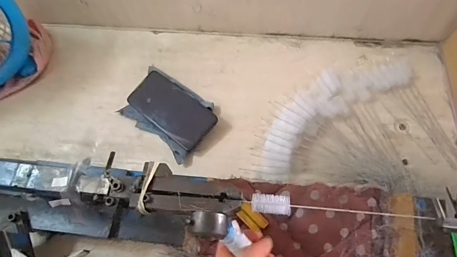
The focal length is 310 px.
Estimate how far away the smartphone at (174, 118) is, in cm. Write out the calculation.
Opposite edges: (136, 86), (204, 138)
True size across the view ~ 14.9 cm
Size in pixels = sqrt((204 - 136)**2 + (138 - 86)**2) = 86 px
Distance = focal length * true size / size in pixels = 310 * 14.9 / 86 = 53.7 cm
